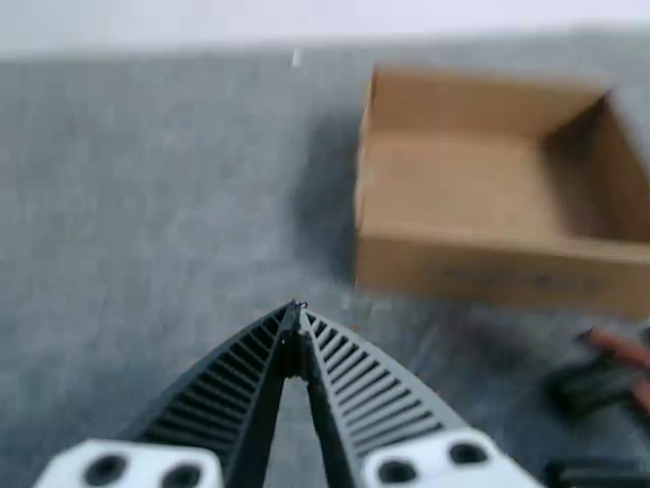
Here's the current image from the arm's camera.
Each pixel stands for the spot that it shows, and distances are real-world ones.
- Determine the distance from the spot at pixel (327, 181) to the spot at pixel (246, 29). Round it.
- 20 cm
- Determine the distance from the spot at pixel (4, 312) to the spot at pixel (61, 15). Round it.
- 28 cm
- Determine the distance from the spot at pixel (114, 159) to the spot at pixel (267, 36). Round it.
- 19 cm
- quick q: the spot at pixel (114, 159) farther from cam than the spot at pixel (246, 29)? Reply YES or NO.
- NO
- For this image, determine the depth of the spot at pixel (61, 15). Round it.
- 38 cm
